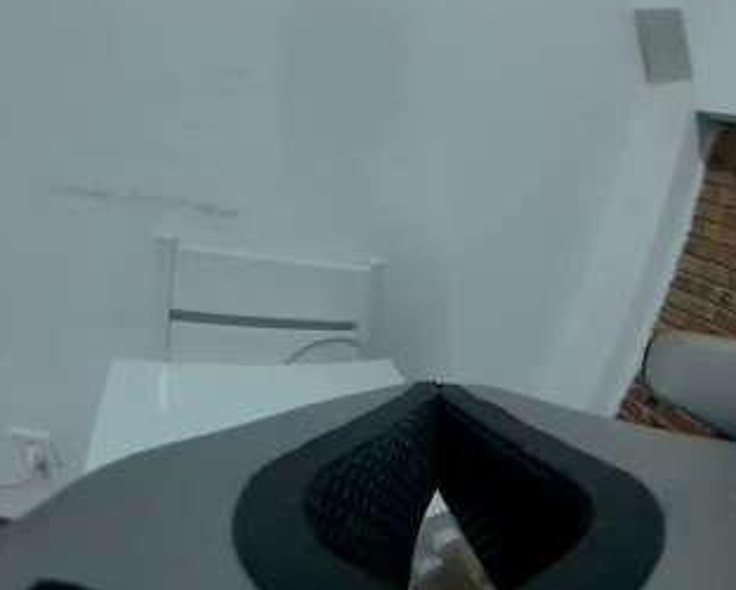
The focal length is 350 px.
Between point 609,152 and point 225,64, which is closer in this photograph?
point 225,64

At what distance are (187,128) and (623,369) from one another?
1298 millimetres

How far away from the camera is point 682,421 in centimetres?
85.2

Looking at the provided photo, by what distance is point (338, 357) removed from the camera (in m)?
0.672

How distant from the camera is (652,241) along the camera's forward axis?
2.519 ft

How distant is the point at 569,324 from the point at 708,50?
2.973 ft

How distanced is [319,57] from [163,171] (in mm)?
276

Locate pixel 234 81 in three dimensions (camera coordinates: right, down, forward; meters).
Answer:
(-0.195, -0.283, 0.430)

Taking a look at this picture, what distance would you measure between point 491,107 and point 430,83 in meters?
0.143

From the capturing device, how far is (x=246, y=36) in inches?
15.88

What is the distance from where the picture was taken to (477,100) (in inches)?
22.07

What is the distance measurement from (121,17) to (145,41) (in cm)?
4.6

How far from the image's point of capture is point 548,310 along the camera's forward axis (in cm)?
90.9

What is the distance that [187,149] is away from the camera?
45.5cm

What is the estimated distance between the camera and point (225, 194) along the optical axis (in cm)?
50.2

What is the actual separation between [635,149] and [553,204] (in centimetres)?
35.7

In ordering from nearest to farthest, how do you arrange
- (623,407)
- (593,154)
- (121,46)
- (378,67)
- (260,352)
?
(121,46) < (378,67) < (260,352) < (593,154) < (623,407)

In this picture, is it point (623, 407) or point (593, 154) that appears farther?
point (623, 407)

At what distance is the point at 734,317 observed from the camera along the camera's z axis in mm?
702

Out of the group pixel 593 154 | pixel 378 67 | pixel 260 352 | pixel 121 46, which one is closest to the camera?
pixel 121 46

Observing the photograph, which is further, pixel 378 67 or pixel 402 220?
pixel 402 220

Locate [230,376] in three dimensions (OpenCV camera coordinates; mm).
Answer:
(-206, 125, 542)

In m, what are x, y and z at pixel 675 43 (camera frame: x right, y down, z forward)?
(0.775, -0.608, 0.546)
